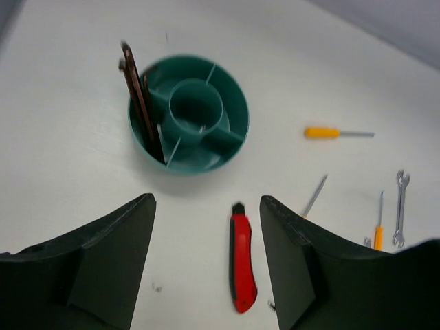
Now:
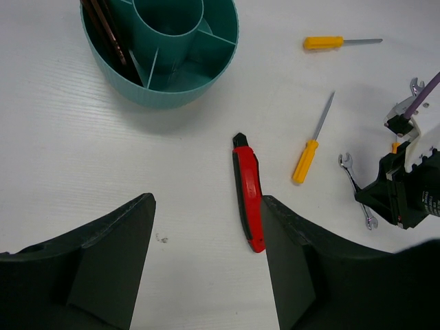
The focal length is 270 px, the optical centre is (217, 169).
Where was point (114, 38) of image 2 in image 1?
[149, 121]
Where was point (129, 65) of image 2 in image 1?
[156, 140]
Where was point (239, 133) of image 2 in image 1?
[239, 203]
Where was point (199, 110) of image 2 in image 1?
[207, 178]
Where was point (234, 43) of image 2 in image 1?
[244, 138]
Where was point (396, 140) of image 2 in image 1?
[380, 223]
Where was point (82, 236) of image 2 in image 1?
on the gripper
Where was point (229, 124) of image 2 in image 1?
[232, 195]
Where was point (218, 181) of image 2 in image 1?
[215, 242]
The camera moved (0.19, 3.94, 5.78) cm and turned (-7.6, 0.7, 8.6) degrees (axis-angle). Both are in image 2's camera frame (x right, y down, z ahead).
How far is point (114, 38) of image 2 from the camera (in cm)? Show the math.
Match in image 1: (149, 121)
Lens distortion: small
With the camera's turn undone = (149, 121) rotated by (7.6, -0.7, -8.6) degrees = (134, 94)
Parallax in y = 94 - 38 = 56 px
Pixels from centre = 94 - 169 = -75 px
Depth = (focal length * move down - pixels from centre * move ahead) / parallax = (270 * 3.94 - (-75) * 5.78) / 56 = (1063.8 - (-433.5)) / 56 = 1497.3 / 56 = 26.7 cm
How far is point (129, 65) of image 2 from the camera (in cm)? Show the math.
Match in image 1: (156, 140)
Lens distortion: small
With the camera's turn undone = (156, 140) rotated by (7.6, -0.7, -8.6) degrees = (145, 113)
Parallax in y = 113 - 65 = 48 px
Pixels from centre = 113 - 169 = -56 px
Depth = (focal length * move down - pixels from centre * move ahead) / parallax = (270 * 3.94 - (-56) * 5.78) / 48 = (1063.8 - (-323.68)) / 48 = 1387.48 / 48 = 28.9 cm
